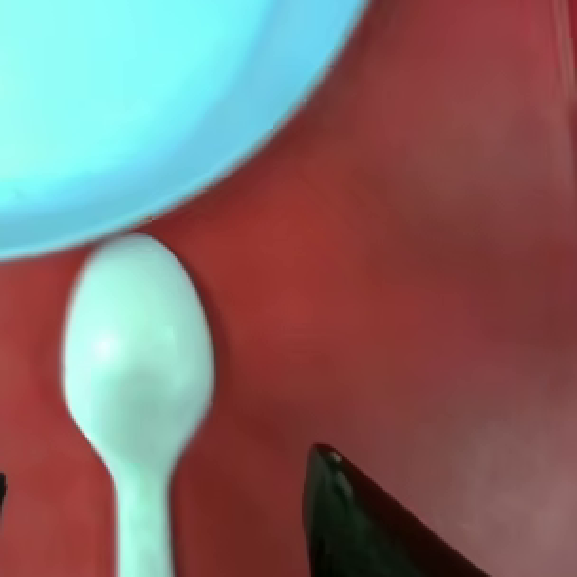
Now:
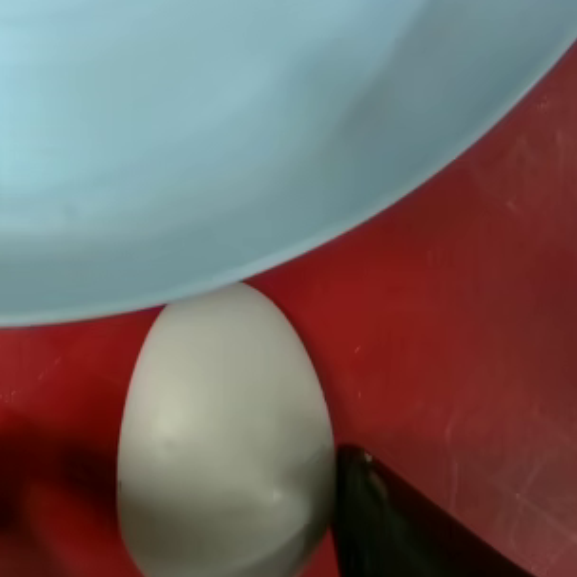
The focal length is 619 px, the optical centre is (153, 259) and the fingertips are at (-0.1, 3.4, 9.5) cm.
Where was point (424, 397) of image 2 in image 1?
[271, 304]
